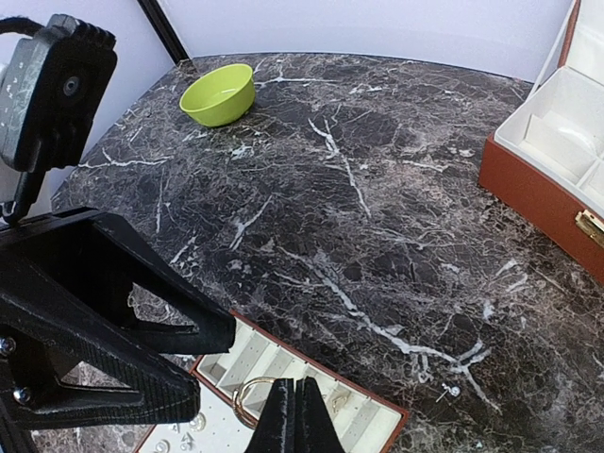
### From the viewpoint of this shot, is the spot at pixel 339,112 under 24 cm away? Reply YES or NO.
NO

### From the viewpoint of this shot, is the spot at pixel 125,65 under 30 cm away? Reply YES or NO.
NO

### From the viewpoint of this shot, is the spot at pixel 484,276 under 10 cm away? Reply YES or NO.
NO

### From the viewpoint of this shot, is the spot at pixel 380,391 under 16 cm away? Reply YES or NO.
NO

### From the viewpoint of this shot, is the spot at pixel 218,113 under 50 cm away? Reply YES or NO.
YES

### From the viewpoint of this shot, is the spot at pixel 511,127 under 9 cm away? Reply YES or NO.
NO

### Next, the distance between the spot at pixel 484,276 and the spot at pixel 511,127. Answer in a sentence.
As the crow flies, the spot at pixel 484,276 to the spot at pixel 511,127 is 13.6 cm.

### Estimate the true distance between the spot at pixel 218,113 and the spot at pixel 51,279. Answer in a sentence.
The distance separating the spot at pixel 218,113 and the spot at pixel 51,279 is roughly 35.8 cm.

